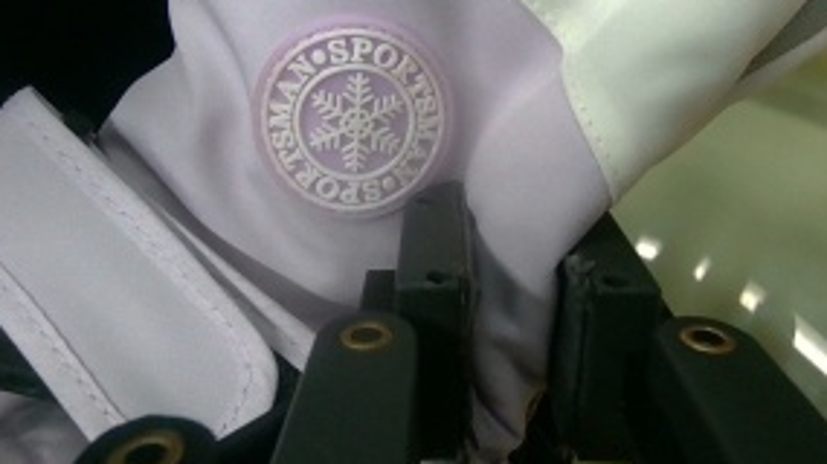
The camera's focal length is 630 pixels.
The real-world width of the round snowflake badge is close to 2.6cm.
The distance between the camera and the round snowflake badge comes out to 8.9cm.
